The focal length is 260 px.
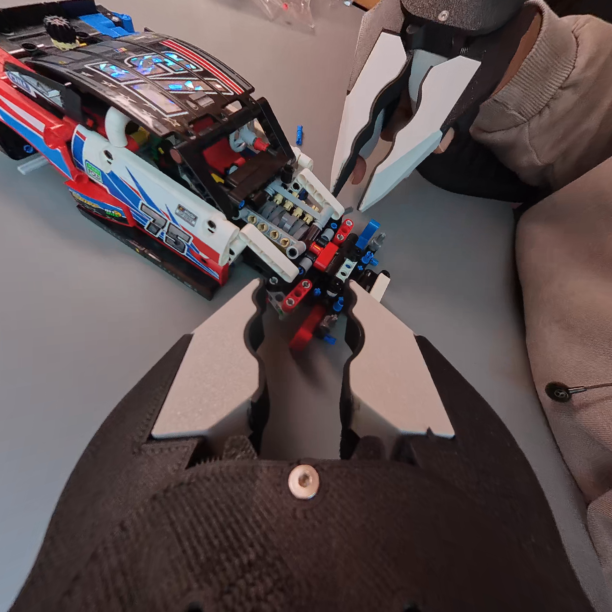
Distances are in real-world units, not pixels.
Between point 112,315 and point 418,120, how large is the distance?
0.714 feet

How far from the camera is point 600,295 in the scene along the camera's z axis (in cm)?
18.4

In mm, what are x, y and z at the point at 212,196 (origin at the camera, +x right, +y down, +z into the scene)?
(-46, -54, 126)

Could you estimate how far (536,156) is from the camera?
0.254 meters

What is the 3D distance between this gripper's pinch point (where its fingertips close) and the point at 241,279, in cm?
4.9

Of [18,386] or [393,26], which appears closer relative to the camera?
[18,386]

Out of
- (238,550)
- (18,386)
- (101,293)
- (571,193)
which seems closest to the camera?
(238,550)

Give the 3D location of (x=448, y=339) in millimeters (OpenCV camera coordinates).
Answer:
(112, 27, 202)

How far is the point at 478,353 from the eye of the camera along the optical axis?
0.204m

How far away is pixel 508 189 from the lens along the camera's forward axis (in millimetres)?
301

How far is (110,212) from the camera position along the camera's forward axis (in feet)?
0.495

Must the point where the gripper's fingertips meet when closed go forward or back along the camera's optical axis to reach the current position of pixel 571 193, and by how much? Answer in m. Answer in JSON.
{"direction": "forward", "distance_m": 0.086}

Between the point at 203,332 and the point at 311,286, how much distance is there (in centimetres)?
7.3

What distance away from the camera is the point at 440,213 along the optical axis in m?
0.268

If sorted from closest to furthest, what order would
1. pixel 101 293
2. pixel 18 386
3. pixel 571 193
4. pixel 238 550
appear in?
pixel 238 550 < pixel 18 386 < pixel 101 293 < pixel 571 193

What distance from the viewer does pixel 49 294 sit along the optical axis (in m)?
0.139

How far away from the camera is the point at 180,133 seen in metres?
0.115

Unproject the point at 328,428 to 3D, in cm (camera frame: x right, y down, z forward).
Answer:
(1.3, 7.2, 15.0)

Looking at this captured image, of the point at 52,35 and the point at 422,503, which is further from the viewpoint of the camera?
the point at 52,35

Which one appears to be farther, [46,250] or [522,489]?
[46,250]

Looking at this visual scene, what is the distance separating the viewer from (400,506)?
47mm

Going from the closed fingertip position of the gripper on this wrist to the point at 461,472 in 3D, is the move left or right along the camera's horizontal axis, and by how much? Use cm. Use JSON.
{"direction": "right", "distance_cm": 3.4}

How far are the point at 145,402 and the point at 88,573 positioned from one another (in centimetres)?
3.5

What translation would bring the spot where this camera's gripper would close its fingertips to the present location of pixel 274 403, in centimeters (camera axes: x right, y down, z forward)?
(-1.8, 7.1, -0.5)

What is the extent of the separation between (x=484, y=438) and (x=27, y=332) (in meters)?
0.196

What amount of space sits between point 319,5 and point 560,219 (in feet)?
1.569

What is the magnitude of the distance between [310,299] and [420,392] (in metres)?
0.107
